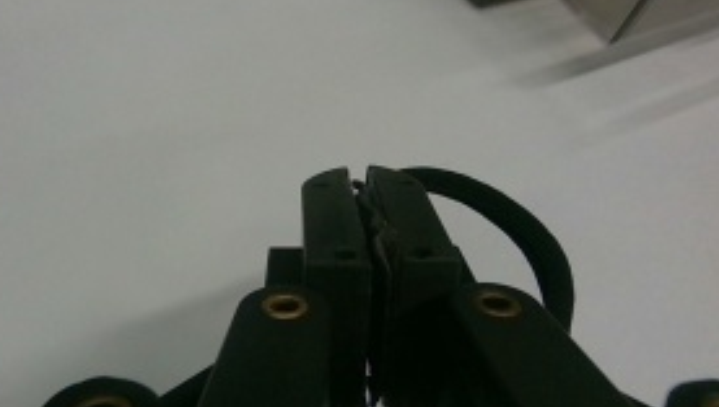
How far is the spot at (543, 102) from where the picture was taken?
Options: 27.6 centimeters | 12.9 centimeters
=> 27.6 centimeters
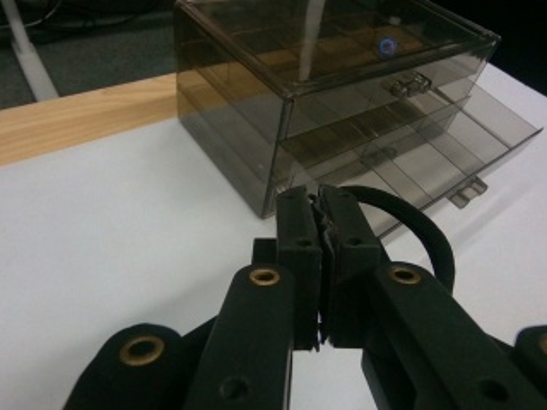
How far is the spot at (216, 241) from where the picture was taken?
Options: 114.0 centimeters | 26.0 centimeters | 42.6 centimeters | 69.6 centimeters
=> 26.0 centimeters
